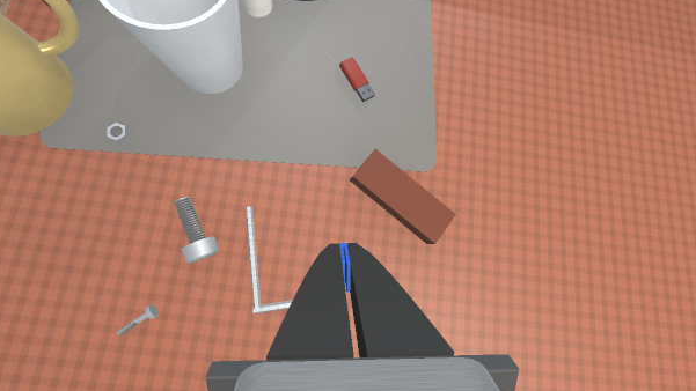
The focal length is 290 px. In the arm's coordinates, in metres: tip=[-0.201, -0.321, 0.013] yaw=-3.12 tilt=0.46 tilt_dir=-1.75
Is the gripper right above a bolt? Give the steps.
Bolt: pixel (193, 233)
Where the gripper would land: (329, 251)
Gap right in the picture: about -0.099 m
Gap up in the picture: about 0.015 m
Picture right, in the arm's axes = (cos(yaw), sin(yaw)) = (cos(-3.12), sin(-3.12)) = (-1.000, -0.022)
Picture up, in the arm's axes = (-sin(yaw), cos(yaw)) = (0.022, -1.000)
Move = gap right * picture right + gap up * picture up = -0.099 * (-1.000, -0.022) + 0.015 * (0.022, -1.000) = (0.099, -0.013) m
Goal = tip + move = (-0.201, -0.321) + (0.099, -0.013) = (-0.102, -0.334) m
Length of the move = sqrt(0.099^2 + (-0.013)^2) = 0.100 m
Lined up (within 0.02 m)? 0.100 >= 0.02, so no
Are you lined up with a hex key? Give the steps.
Hex key: pixel (255, 271)
Where the gripper would land: (329, 251)
Gap right in the picture: about -0.057 m
Gap up in the picture: about -0.013 m
Picture right, in the arm's axes = (cos(yaw), sin(yaw)) = (cos(-3.12), sin(-3.12)) = (-1.000, -0.022)
Picture up, in the arm's axes = (-sin(yaw), cos(yaw)) = (0.022, -1.000)
Move = gap right * picture right + gap up * picture up = -0.057 * (-1.000, -0.022) + (-0.013) * (0.022, -1.000) = (0.057, 0.014) m
Goal = tip + move = (-0.201, -0.321) + (0.057, 0.014) = (-0.144, -0.307) m
Length of the move = sqrt(0.057^2 + 0.014^2) = 0.059 m
Lined up (within 0.02 m)? 0.059 >= 0.02, so no
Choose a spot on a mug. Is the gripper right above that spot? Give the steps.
Mug: pixel (9, 63)
Where the gripper would land: (329, 251)
Gap right in the picture: about -0.204 m
Gap up in the picture: about 0.121 m
Picture right, in the arm's axes = (cos(yaw), sin(yaw)) = (cos(-3.12), sin(-3.12)) = (-1.000, -0.022)
Picture up, in the arm's axes = (-sin(yaw), cos(yaw)) = (0.022, -1.000)
Move = gap right * picture right + gap up * picture up = -0.204 * (-1.000, -0.022) + 0.121 * (0.022, -1.000) = (0.207, -0.117) m
Goal = tip + move = (-0.201, -0.321) + (0.207, -0.117) = (0.006, -0.438) m
Length of the move = sqrt(0.207^2 + (-0.117)^2) = 0.238 m
Lined up (within 0.02 m)? 0.238 >= 0.02, so no
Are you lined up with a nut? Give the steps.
Nut: pixel (115, 130)
Where the gripper would land: (329, 251)
Gap right in the picture: about -0.167 m
Gap up in the picture: about 0.097 m
Picture right, in the arm's axes = (cos(yaw), sin(yaw)) = (cos(-3.12), sin(-3.12)) = (-1.000, -0.022)
Picture up, in the arm's axes = (-sin(yaw), cos(yaw)) = (0.022, -1.000)
Move = gap right * picture right + gap up * picture up = -0.167 * (-1.000, -0.022) + 0.097 * (0.022, -1.000) = (0.169, -0.093) m
Goal = tip + move = (-0.201, -0.321) + (0.169, -0.093) = (-0.032, -0.414) m
Length of the move = sqrt(0.169^2 + (-0.093)^2) = 0.193 m
Lined up (within 0.02 m)? 0.193 >= 0.02, so no
